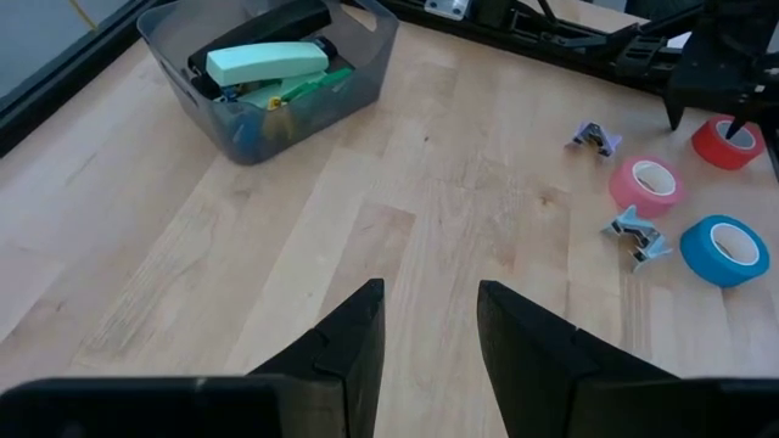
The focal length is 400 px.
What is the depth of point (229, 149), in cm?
34.0
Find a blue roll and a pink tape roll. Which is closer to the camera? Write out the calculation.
Blue roll: pixel (723, 248), depth ≈ 34.3 cm
Pink tape roll: pixel (645, 184), depth ≈ 37.8 cm
Comparison: 34.3 < 37.8
Closer to the camera: blue roll
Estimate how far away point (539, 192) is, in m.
0.381
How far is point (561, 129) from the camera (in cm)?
43.3
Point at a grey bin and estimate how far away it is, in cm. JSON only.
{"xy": [185, 23], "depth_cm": 35.4}
